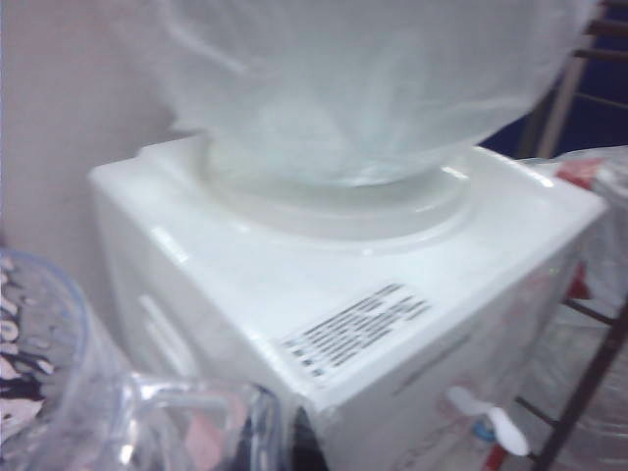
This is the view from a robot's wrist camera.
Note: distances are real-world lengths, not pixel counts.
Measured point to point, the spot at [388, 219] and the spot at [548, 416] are 54.2 centimeters apart.
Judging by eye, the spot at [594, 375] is 56.0 centimeters from the camera.
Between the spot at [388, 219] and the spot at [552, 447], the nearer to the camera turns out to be the spot at [388, 219].
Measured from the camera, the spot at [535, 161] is 69.1 centimeters away.
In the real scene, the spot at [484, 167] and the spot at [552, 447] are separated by 49.1 centimeters, point to point.
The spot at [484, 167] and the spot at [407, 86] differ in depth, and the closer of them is the spot at [407, 86].
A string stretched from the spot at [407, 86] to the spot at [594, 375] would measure 53.7 centimeters.
